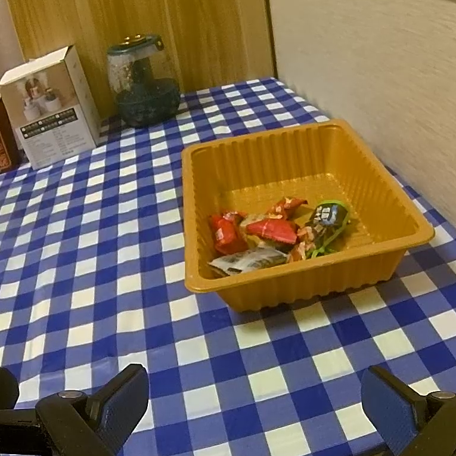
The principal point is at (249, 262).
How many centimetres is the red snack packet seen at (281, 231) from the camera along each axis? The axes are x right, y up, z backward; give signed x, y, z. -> [2.6, 3.3, -43.6]
